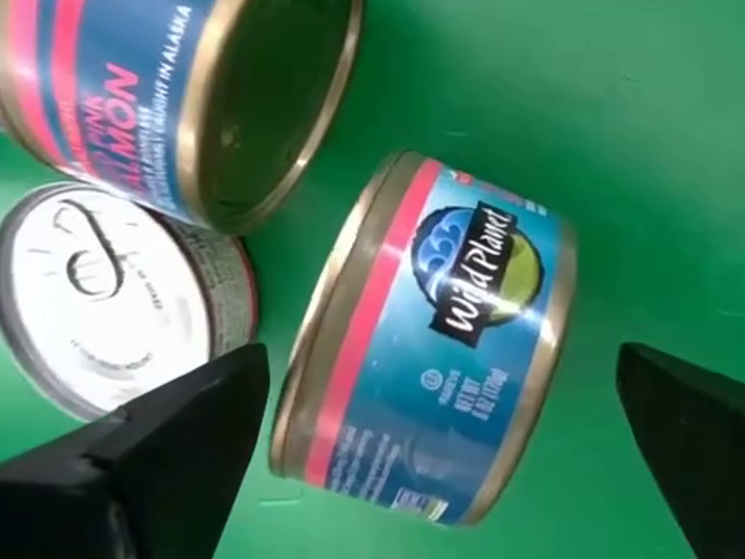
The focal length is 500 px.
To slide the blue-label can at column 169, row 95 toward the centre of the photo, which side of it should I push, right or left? left
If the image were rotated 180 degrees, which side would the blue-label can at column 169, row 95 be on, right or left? right
